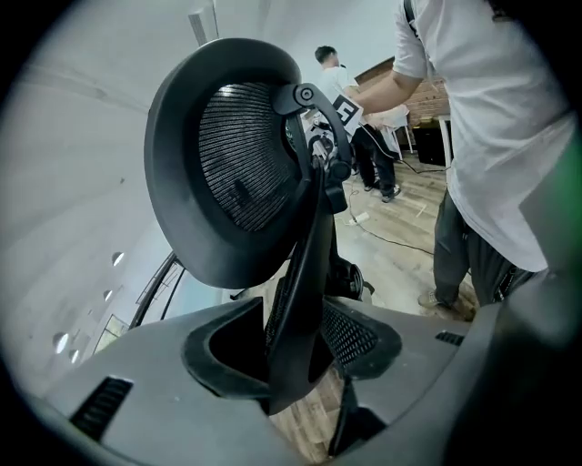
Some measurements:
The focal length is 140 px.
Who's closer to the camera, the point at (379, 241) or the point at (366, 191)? The point at (379, 241) is closest.
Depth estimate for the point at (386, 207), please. 1.47 metres from the camera.
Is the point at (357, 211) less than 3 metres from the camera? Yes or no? yes
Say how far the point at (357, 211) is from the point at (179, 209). They're about 1.94 metres apart.
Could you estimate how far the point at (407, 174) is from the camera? It's roughly 1.53 metres from the lens.
